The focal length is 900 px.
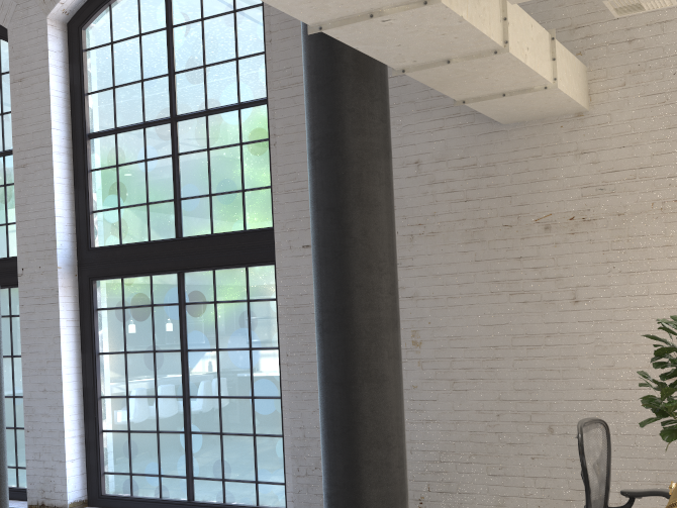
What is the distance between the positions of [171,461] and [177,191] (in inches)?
97.6

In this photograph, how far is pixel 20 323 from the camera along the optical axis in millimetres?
8688

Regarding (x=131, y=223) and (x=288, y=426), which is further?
(x=131, y=223)

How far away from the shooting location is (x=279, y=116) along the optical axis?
24.0ft

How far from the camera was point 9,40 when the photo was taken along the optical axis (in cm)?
890

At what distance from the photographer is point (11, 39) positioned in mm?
8879

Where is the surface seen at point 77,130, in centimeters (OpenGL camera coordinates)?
(-255, 120, -876)

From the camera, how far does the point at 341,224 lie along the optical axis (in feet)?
17.6

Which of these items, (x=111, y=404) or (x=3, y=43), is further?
(x=3, y=43)

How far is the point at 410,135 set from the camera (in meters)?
6.74

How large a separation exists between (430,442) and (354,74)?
2766 millimetres

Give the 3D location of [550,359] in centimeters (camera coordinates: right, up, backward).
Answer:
(145, -72, -615)

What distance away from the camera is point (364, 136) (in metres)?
5.41

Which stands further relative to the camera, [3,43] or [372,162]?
[3,43]

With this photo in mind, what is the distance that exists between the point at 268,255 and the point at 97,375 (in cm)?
228

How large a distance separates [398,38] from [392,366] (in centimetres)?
199

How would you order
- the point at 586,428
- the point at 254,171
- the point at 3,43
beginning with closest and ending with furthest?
the point at 586,428 < the point at 254,171 < the point at 3,43

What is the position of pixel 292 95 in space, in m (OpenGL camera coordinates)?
(-0.37, 1.27, -7.26)

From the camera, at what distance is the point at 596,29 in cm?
612

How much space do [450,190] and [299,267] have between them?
138 cm

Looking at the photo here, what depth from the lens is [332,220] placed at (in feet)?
17.7

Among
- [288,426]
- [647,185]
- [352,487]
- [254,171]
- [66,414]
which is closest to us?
[352,487]

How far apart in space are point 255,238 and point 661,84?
11.3 ft
